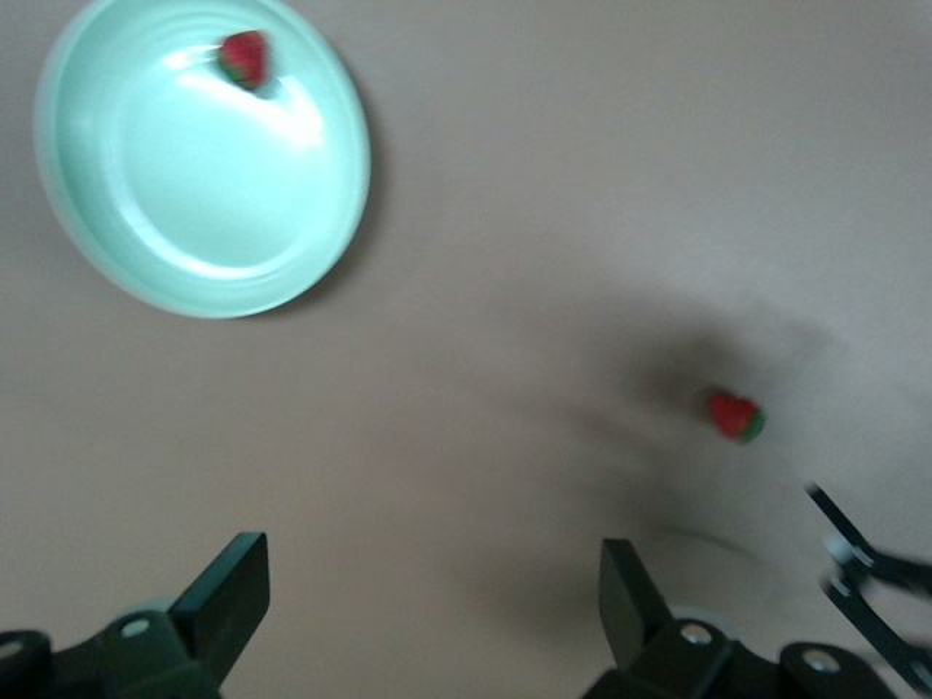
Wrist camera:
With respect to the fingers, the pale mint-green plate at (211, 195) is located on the left.
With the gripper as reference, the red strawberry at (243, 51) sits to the left.
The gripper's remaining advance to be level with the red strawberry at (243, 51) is 18.3 cm.
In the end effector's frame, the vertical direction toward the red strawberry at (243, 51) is up.
